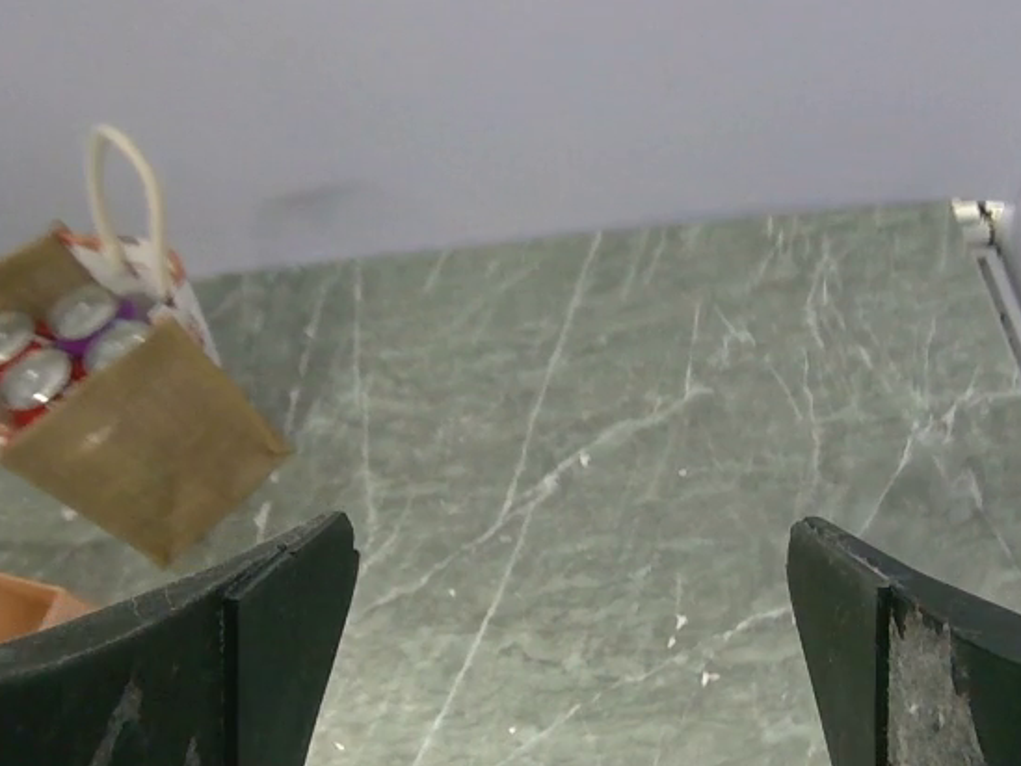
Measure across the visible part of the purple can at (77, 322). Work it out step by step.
Real size ≈ 5.1 cm
Edge pixels: (56, 338), (113, 297)
Size in the image = √((113 - 56)² + (338 - 297)²) = 70 px
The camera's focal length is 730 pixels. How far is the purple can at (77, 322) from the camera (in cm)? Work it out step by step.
Depth = focal length × real size / size in the image = 730 × 5.1 / 70 = 53.2 cm
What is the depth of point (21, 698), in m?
0.064
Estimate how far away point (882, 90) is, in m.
0.579
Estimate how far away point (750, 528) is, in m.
0.524
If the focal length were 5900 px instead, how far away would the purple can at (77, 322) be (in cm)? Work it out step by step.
Depth = focal length × real size / size in the image = 5900 × 5.1 / 70 = 429.9 cm
